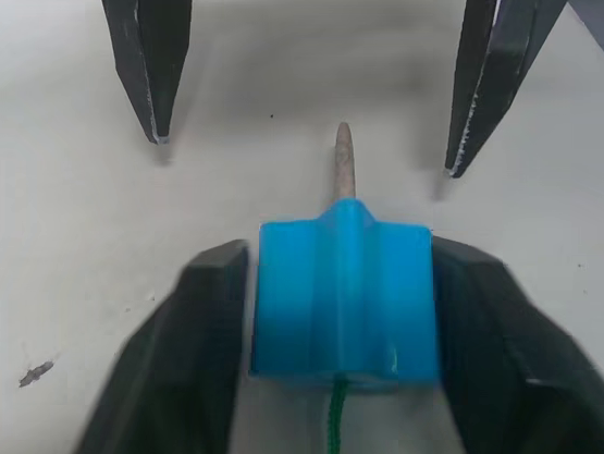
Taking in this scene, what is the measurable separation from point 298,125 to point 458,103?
0.044 metres

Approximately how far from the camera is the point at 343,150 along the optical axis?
0.350 ft

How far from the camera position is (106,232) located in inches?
4.18

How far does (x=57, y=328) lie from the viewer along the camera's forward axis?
9.6cm

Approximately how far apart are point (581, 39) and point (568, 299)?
8.8cm

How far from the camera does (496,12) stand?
8.3 centimetres

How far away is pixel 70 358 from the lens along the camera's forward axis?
9.3 cm

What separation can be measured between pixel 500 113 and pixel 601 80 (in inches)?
2.50

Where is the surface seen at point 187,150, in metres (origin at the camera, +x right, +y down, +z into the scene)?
(-0.032, -0.021, 0.117)

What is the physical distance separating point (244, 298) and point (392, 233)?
0.035 m

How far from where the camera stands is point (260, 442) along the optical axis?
84mm

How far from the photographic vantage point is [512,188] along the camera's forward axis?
0.357ft

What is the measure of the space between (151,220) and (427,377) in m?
0.073

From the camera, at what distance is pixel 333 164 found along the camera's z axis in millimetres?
114

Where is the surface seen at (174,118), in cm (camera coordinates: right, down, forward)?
(-3.7, -3.2, 12.2)

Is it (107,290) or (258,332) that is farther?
(107,290)

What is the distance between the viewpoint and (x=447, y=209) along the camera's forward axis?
107 mm

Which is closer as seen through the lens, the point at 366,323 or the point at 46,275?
the point at 366,323

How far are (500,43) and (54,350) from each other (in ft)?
0.375

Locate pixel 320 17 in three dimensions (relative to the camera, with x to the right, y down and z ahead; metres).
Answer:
(0.006, -0.070, 0.141)

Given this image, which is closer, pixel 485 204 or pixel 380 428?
pixel 380 428
